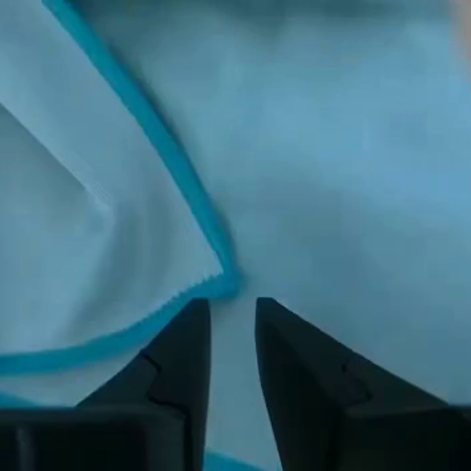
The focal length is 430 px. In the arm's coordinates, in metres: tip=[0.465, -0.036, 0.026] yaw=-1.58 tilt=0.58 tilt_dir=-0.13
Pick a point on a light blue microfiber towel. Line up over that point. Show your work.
Light blue microfiber towel: at (315, 95)
Going straight down, the gripper lands at: (220, 324)
Gap right in the picture ≈ 0.034 m
Gap up in the picture ≈ 0.079 m
Picture right, in the arm's axes = (cos(yaw), sin(yaw)) = (cos(-1.58), sin(-1.58)) = (-0.009, -1.000)
Picture up, in the arm's axes = (-sin(yaw), cos(yaw)) = (1.000, -0.009)
Move = gap right × picture right + gap up × picture up = 0.034 × (-0.009, -1.000) + 0.079 × (1.000, -0.009) = (0.079, -0.035) m
Goal = tip + move = (0.465, -0.036) + (0.079, -0.035) = (0.544, -0.071) m
Length of the move = √(0.079² + (-0.035)²) = 0.086 m
Already lined up (within 0.02 m)? 0.086 ≥ 0.02, so no
